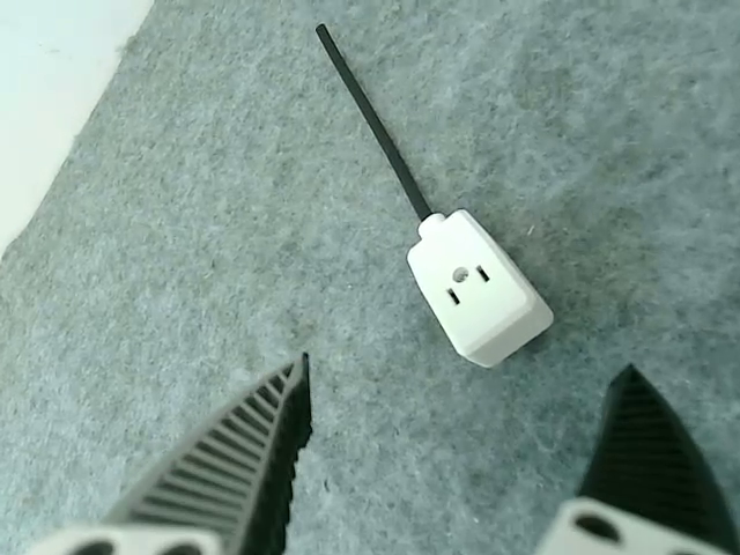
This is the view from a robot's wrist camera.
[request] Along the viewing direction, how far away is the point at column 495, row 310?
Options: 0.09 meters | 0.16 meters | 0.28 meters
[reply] 0.16 meters
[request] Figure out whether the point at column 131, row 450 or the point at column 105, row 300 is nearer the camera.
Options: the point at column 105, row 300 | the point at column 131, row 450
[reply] the point at column 131, row 450
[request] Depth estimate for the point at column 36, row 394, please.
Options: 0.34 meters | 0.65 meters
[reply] 0.34 meters
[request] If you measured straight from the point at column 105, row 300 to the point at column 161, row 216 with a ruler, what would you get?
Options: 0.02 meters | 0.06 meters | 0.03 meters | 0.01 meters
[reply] 0.06 meters
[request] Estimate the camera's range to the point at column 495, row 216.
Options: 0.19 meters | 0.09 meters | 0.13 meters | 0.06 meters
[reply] 0.19 meters
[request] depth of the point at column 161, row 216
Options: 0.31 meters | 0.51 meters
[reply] 0.31 meters
